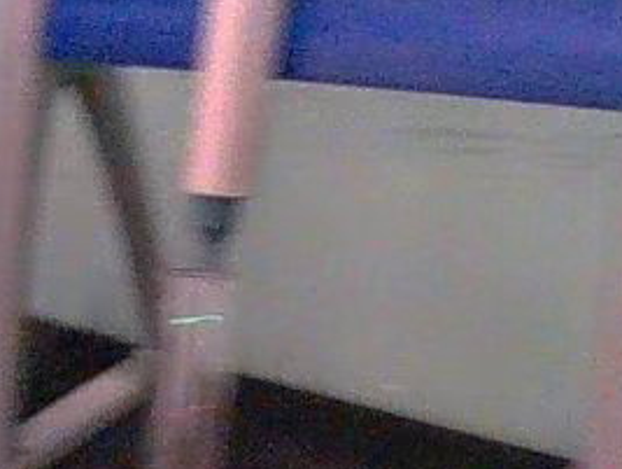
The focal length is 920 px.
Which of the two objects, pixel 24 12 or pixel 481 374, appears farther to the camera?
pixel 481 374

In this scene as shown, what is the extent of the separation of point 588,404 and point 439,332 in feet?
0.276

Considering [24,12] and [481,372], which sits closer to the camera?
[24,12]

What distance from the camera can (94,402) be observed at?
1.631 ft

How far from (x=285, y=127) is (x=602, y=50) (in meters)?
0.229

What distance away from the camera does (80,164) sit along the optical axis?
23.19 inches

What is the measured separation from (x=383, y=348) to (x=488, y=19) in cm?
23.9

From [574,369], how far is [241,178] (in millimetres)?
223

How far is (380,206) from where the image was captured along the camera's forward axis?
49.4 centimetres

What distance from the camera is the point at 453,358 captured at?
1.638ft

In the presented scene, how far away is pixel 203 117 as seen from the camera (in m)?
0.340

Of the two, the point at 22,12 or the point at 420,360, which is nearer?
the point at 22,12

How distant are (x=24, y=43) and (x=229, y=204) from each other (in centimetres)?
13.8

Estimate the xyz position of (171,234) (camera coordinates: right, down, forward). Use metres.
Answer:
(-0.087, 0.000, 0.567)

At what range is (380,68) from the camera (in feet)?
1.115

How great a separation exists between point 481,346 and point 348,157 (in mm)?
122

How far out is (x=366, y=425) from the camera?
1.654 feet

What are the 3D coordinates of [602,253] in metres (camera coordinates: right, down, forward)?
(0.138, 0.010, 0.450)

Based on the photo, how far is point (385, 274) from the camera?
504mm

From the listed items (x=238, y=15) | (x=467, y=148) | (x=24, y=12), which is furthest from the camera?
(x=467, y=148)

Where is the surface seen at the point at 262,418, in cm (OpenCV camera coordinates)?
(-2.8, 10.3, 50.7)

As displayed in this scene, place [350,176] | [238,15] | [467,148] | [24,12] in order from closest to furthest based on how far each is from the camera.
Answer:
[238,15], [24,12], [467,148], [350,176]

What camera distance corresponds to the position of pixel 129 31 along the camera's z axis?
0.390m
